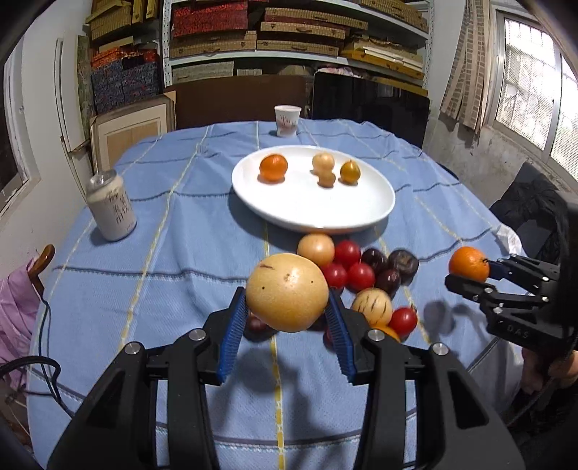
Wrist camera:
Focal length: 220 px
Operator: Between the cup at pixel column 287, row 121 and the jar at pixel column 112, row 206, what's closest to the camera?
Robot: It looks like the jar is nearer.
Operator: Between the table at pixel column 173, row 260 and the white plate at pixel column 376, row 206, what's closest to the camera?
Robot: It looks like the table is nearer.
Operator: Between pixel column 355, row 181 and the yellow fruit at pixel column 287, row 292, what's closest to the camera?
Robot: It looks like the yellow fruit at pixel column 287, row 292 is nearer.
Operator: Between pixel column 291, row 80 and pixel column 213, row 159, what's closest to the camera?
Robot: It looks like pixel column 213, row 159 is nearer.
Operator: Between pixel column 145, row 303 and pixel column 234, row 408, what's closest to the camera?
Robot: It looks like pixel column 234, row 408 is nearer.
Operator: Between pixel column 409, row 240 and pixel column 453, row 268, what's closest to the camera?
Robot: It looks like pixel column 453, row 268 is nearer.
